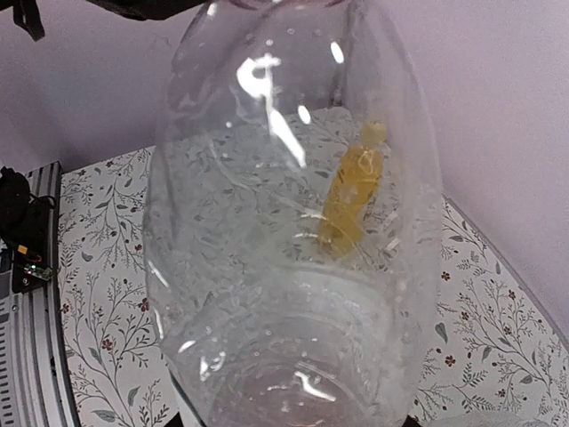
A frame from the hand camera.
how much further is pixel (504,113) than pixel (156,373) from the cam
Use cm.
10.2 cm
I want to know how far pixel (134,149) is from the camera. Use cm.
63.0 cm
Which is closer to where the photo was taken from, pixel (30,157) or pixel (461,369)?
pixel (461,369)
how far apart pixel (134,149) and pixel (121,140)
Use cm.
4.2 cm
Say the depth of pixel (121,140). Use cm.
59.6 cm
Determine whether pixel (516,268) is positioned at a distance of less than 26 cm from the camera. Answer yes or no.
no
